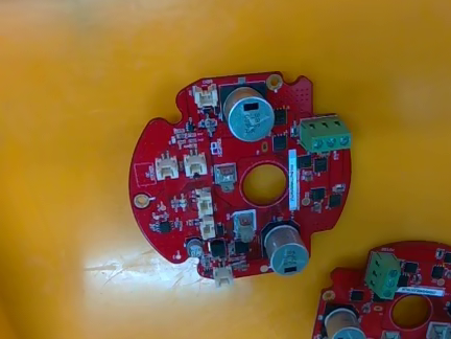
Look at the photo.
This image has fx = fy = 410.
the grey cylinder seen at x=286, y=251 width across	1.5 cm.
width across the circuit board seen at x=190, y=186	9.0 cm.
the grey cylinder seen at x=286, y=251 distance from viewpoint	16.4 cm.
